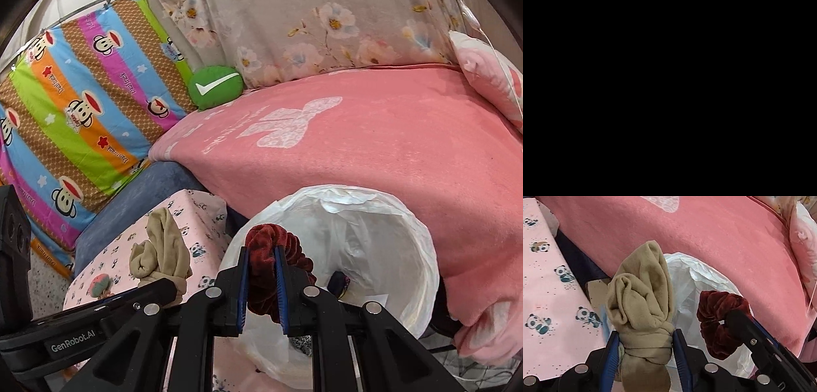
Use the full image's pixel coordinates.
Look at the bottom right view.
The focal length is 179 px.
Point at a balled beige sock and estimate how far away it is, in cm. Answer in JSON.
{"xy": [641, 309], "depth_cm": 10.6}
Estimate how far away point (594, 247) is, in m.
0.480
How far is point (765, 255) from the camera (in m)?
0.414
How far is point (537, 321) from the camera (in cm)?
20.2
